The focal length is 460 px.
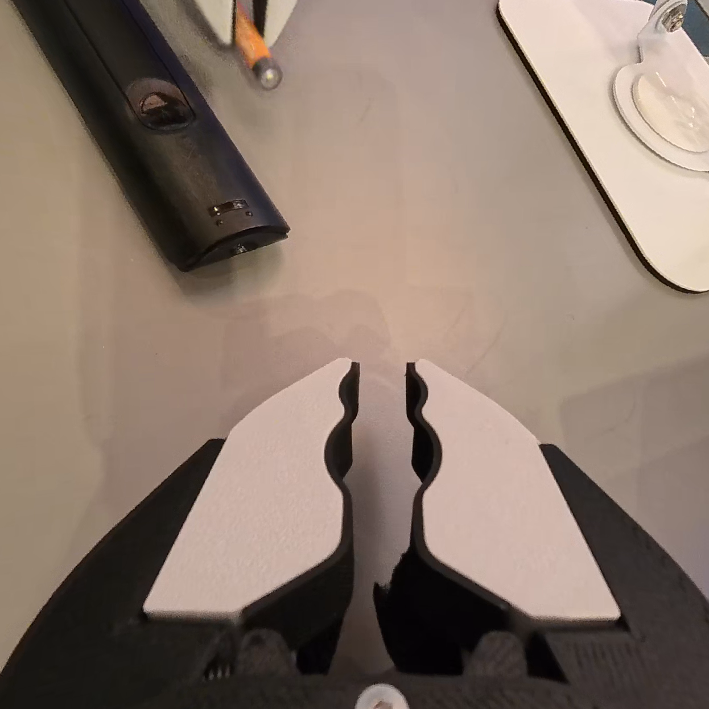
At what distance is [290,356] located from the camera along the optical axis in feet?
0.547

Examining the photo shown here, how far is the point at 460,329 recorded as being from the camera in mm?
189

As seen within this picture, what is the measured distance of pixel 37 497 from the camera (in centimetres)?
13.0

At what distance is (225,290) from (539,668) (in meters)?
0.150

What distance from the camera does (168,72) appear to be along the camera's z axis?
0.181 m

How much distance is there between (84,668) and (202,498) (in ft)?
0.096

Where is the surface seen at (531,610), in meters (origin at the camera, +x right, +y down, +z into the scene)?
(0.025, 0.036, 0.059)

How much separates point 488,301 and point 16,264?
0.172m

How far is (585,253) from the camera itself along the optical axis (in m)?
0.227

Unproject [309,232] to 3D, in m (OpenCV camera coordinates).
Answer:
(-0.017, -0.048, 0.192)

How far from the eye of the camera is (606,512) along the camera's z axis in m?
0.075

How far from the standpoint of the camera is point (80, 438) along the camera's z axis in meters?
0.139

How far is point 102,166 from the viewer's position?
18.3 cm

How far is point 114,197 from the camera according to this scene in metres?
0.179

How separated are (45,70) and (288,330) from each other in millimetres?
139

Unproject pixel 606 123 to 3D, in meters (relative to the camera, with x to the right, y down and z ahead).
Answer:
(0.147, -0.132, 0.271)
